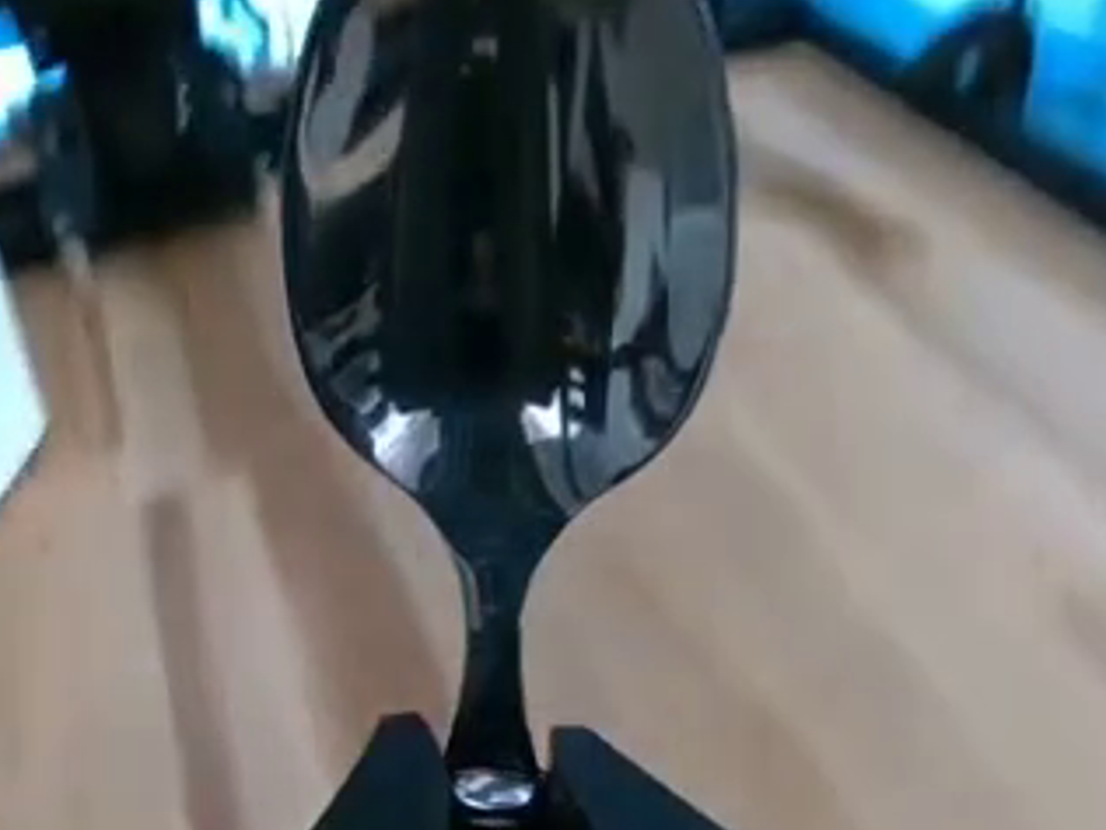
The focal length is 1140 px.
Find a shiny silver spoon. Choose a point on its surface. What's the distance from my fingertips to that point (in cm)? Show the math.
Where the fingertips would meet: at (521, 766), depth ≈ 10.9 cm
Shiny silver spoon: at (509, 194), depth ≈ 9.9 cm
Ahead = object depth − fingertip depth = 9.9 − 10.9 = -1.0 cm
Right of the fingertips ≈ -0.2 cm
Down from the fingertips ≈ -5.2 cm
Distance = √(ahead² + right² + down²) = √((-1.0)² + (-0.2)² + (-5.2)²) = 5.3 cm
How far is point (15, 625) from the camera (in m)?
0.412
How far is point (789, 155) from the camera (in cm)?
55.2
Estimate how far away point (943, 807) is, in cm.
30.4
